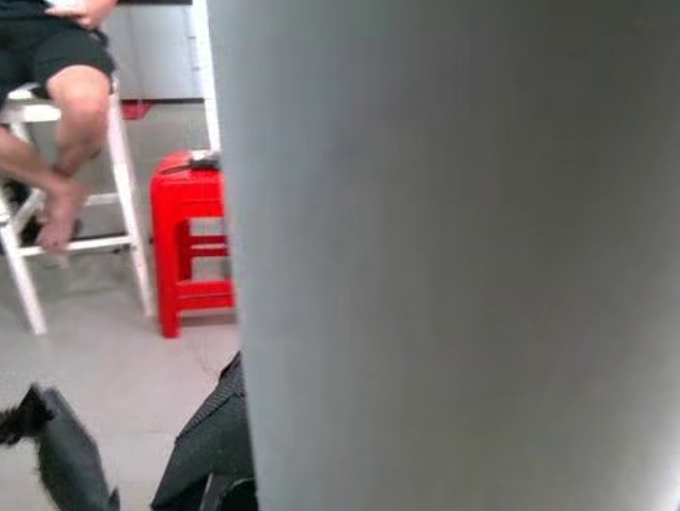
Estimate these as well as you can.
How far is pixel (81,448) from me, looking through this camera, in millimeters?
192mm
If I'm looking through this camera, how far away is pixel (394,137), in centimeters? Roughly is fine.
4cm
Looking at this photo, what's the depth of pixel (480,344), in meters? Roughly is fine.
0.05m
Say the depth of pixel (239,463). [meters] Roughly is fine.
0.06m
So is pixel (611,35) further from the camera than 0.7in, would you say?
yes
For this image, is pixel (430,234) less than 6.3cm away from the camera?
yes
